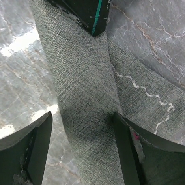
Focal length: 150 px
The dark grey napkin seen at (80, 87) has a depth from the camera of 0.14 m.
